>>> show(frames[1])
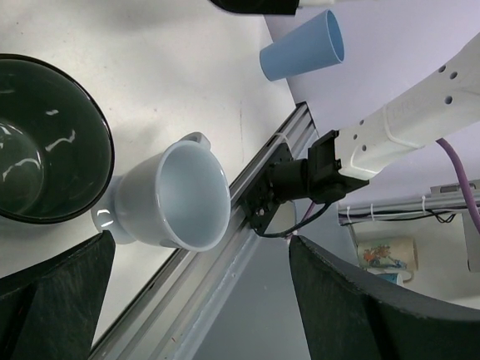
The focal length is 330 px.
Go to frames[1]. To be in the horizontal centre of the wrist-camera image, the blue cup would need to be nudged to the left.
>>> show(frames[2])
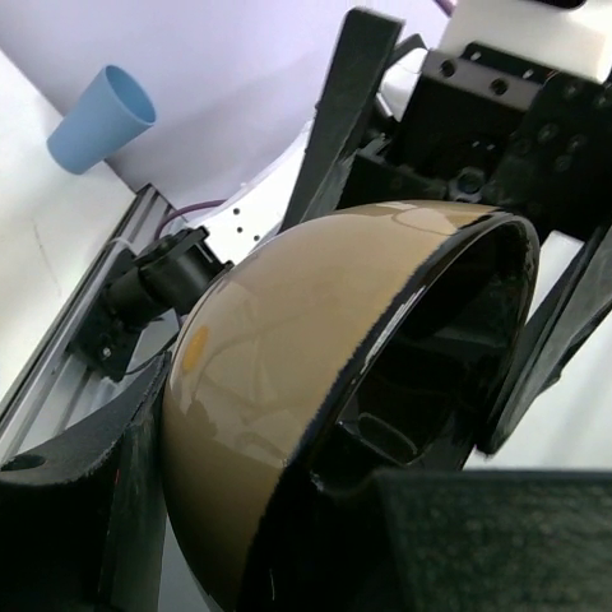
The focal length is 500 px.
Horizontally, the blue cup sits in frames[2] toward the left.
